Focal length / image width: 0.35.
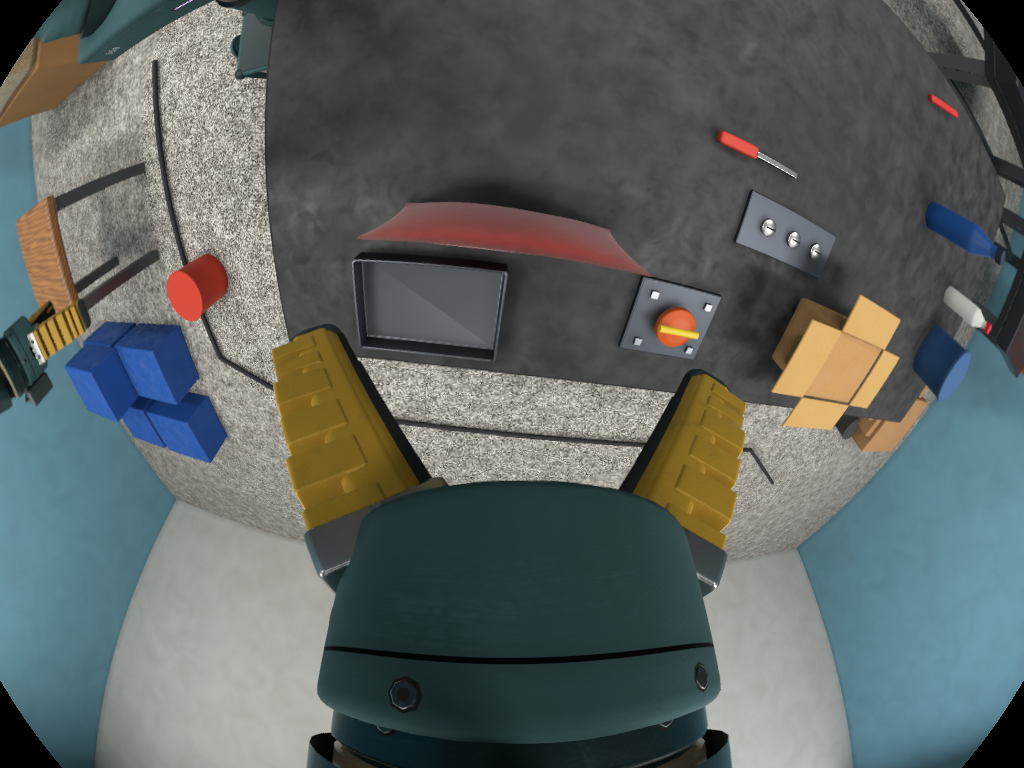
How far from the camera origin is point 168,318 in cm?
140.1

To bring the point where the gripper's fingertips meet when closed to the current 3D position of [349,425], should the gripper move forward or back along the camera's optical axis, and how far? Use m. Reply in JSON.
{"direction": "back", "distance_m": 0.047}

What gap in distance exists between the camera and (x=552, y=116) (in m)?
0.354

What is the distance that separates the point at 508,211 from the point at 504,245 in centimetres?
8.0

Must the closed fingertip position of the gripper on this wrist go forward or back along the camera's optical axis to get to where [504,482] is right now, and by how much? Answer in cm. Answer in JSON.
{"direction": "back", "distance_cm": 7.2}

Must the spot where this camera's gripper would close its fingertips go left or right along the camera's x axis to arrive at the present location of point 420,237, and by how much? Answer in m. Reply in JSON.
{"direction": "left", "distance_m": 0.084}

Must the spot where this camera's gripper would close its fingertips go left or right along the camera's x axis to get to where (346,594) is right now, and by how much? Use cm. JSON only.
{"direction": "left", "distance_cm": 2.5}

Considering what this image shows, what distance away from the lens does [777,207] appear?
39.1 cm

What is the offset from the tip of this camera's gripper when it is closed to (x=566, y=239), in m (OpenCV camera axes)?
(0.051, -0.137, 0.200)

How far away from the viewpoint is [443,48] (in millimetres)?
292

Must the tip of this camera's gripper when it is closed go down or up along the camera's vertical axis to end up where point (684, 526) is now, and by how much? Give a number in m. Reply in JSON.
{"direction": "down", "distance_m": 0.029}

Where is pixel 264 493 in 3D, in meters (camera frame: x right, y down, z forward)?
(-2.157, 0.954, 2.487)

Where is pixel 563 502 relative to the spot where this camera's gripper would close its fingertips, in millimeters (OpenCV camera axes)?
(5, 16, -75)

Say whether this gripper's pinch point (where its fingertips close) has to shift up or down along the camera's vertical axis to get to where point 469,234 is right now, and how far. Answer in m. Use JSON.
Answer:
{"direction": "up", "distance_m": 0.135}

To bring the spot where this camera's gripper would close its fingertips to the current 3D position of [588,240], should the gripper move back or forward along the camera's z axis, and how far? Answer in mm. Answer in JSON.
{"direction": "forward", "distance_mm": 211}

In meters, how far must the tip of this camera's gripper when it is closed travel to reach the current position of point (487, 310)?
0.424

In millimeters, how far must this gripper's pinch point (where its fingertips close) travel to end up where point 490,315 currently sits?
427

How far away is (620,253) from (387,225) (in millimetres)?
232

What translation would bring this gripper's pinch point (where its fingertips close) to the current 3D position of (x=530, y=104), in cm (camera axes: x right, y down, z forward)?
(2.1, -34.3, 22.6)

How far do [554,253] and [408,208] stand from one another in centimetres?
18.8
